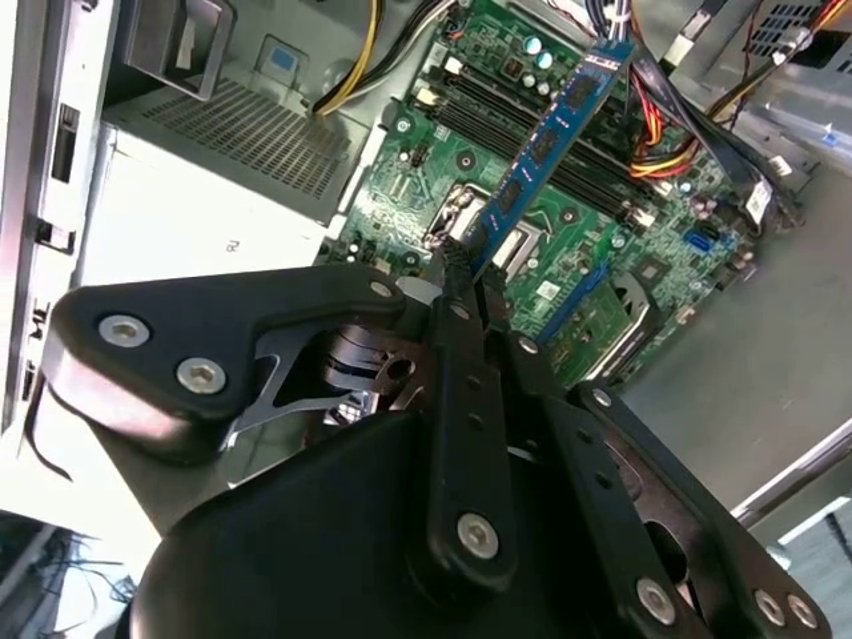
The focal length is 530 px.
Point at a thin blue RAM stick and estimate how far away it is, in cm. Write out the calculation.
Pixel: (593, 79)
Edges: (472, 259), (616, 43)
Size in the image = √((616 - 472)² + (259 - 43)²) = 260 px
Real size ≈ 7.1 cm
Distance from the camera = focal length × real size / size in the image = 530 × 7.1 / 260 = 14.5 cm
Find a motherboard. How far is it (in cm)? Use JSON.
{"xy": [614, 258], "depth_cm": 35.0}
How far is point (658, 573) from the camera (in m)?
0.070
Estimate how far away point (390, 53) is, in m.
0.288
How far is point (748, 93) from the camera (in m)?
0.247
